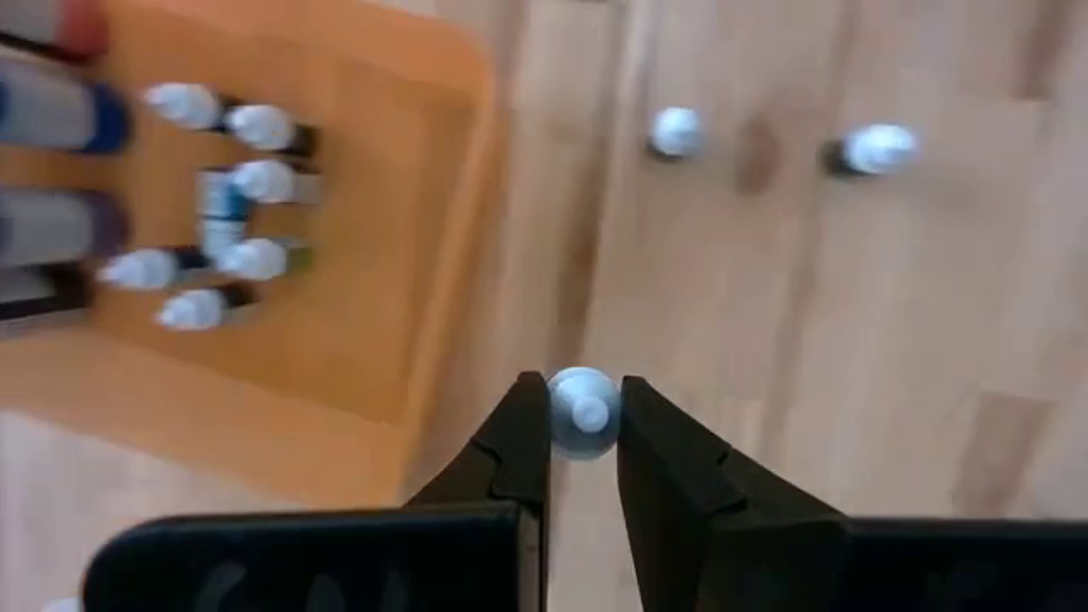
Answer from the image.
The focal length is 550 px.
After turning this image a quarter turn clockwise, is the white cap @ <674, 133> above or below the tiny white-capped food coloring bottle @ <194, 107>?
below
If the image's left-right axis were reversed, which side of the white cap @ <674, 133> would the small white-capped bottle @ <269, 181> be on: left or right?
right
